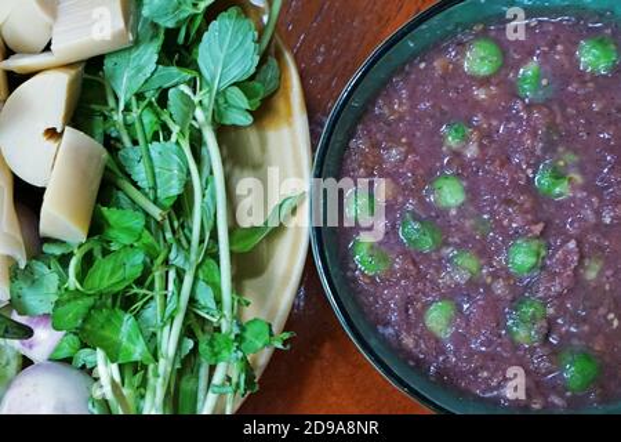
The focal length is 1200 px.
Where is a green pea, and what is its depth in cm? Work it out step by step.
Pixel: (527, 322)
Endpoints: (526, 344), (529, 299)
Size in the image = √((529 − 526)² + (344 − 299)²) = 45 px
Actual size ≈ 1.5 cm
Depth = focal length × actual size / size in the image = 1200 × 1.5 / 45 = 40.0 cm
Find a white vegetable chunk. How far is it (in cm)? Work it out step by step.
Pixel: (72, 188)
Endpoints: (61, 239), (84, 134)
Size in the image = √((84 − 61)² + (239 − 134)²) = 107 px
Actual size ≈ 3.4 cm
Depth = focal length × actual size / size in the image = 1200 × 3.4 / 107 = 38.1 cm
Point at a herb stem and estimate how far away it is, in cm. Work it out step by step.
Pixel: (222, 247)
Endpoints: (200, 109), (214, 408)
Size in the image = √((214 − 200)² + (408 − 109)²) = 299 px
Actual size ≈ 9.9 cm
Depth = focal length × actual size / size in the image = 1200 × 9.9 / 299 = 39.7 cm
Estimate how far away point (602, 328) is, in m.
0.41
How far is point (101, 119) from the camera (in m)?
0.41
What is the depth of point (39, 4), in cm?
39.2
